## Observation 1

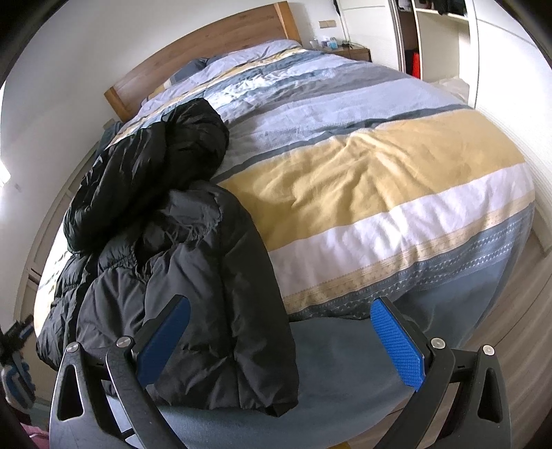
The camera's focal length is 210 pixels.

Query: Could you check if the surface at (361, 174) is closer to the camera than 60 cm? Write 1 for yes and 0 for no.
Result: 1
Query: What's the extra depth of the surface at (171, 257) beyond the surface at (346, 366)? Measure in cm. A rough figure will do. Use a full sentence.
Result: Subtracting the depth of the surface at (346, 366) from that of the surface at (171, 257) gives 4 cm.
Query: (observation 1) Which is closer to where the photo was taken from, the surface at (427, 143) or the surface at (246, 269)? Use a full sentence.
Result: Of the surface at (246, 269) and the surface at (427, 143), the one nearer the lens is the surface at (246, 269).
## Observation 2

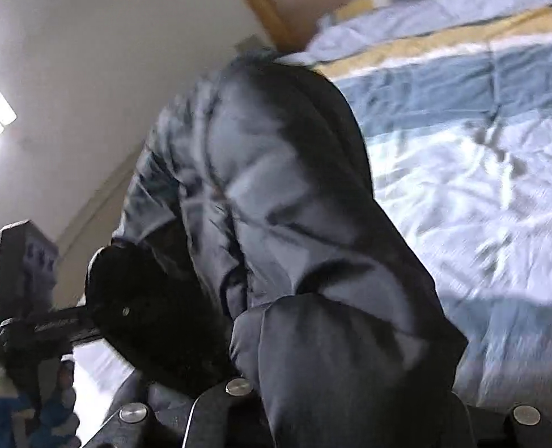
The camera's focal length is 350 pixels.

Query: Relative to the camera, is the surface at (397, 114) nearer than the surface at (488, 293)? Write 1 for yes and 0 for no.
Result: 0
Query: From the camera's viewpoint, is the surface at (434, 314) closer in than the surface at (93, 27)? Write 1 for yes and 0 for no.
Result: 1
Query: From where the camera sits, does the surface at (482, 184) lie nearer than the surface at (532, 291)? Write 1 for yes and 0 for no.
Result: 0
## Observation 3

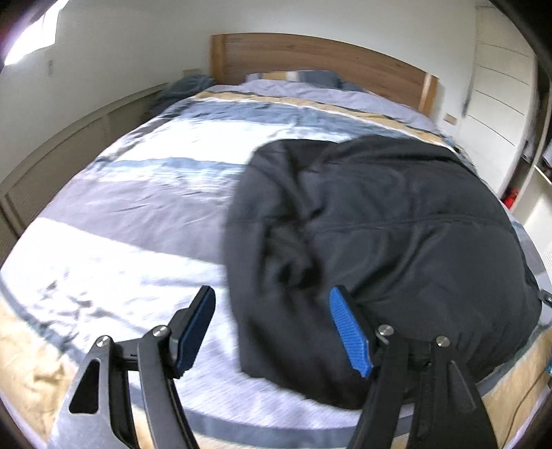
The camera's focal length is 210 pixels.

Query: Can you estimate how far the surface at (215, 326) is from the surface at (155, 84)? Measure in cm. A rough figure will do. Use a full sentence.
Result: Taking depth into account, the surface at (155, 84) and the surface at (215, 326) are 183 cm apart.
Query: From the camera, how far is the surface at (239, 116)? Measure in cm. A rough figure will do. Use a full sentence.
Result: In camera coordinates, the surface at (239, 116) has a depth of 70 cm.
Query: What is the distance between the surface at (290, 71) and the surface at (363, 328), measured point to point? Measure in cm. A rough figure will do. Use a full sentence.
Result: The vector from the surface at (290, 71) to the surface at (363, 328) has a length of 163 cm.
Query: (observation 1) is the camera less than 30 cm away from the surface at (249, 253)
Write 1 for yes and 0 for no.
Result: 1
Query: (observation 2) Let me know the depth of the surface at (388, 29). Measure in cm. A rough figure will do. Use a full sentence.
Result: The surface at (388, 29) is at a depth of 98 cm.
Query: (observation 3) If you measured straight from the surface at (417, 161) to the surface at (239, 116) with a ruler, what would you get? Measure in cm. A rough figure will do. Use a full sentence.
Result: From the surface at (417, 161) to the surface at (239, 116) it is 67 cm.
